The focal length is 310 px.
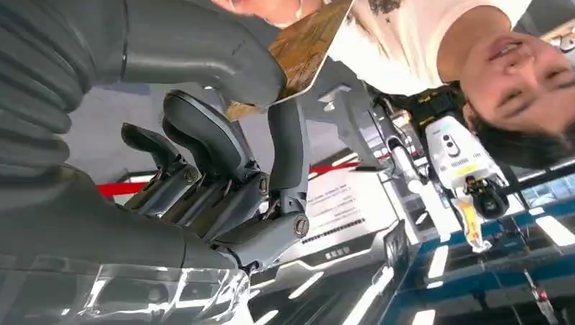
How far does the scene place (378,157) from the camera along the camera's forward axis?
10.439 feet

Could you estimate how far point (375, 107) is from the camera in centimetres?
193.2

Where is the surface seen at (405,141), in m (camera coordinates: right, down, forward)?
(0.671, -0.121, 1.780)

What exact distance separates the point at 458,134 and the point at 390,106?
1.730 ft

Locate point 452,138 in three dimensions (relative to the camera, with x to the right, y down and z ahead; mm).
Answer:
(801, -118, 1520)

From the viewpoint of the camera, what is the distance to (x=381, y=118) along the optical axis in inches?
74.42

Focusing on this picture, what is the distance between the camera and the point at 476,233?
147.2 cm

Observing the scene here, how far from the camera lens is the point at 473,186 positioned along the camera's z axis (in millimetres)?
1565

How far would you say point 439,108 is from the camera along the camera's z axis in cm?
164.4

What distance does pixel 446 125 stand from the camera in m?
1.54

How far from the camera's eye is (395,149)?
1784 mm

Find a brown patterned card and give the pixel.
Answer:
(312, 39)
